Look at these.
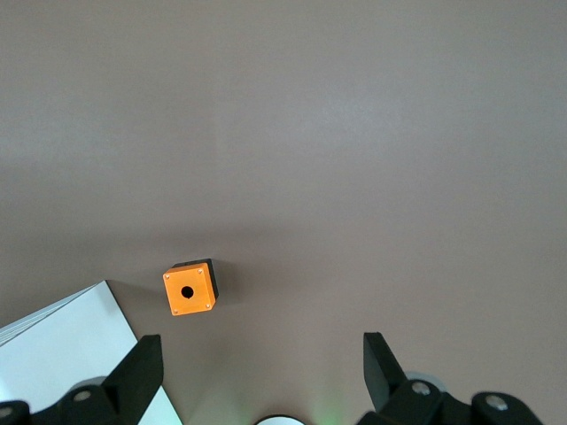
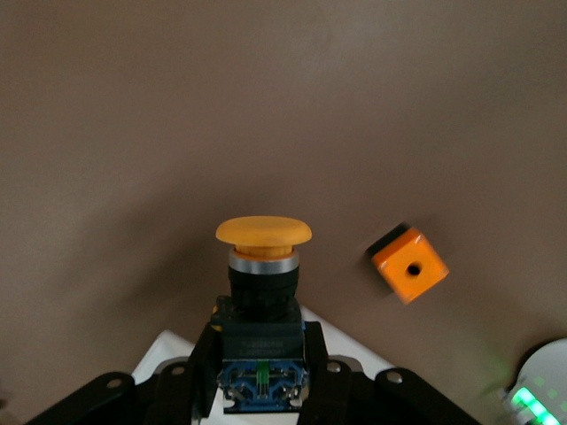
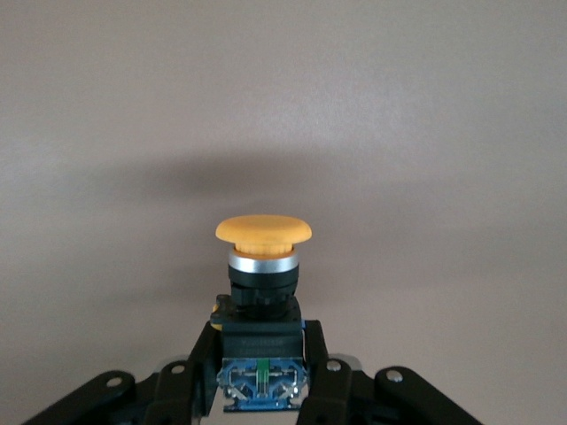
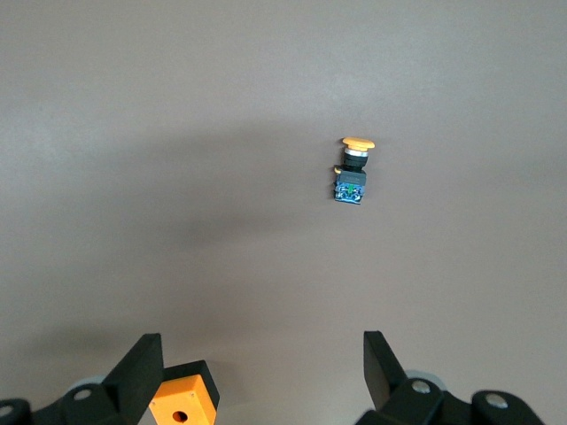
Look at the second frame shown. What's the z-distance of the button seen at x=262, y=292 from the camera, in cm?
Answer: 13.7 cm.
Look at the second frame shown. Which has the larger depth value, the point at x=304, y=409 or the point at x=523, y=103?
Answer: The point at x=523, y=103.
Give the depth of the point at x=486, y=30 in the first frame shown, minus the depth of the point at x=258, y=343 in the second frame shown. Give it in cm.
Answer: 43.8 cm.
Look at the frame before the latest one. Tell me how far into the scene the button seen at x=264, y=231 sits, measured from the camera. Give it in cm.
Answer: 14.1 cm.
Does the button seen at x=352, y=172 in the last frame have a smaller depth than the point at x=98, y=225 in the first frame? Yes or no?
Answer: Yes.
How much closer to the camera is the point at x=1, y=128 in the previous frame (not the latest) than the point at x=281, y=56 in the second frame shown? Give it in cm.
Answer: 23.0 cm.
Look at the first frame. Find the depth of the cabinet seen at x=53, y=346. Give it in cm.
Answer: 46.6 cm.
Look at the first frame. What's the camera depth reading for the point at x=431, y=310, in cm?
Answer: 64.6 cm.
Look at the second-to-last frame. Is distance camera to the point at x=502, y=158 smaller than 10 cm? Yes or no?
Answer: No.
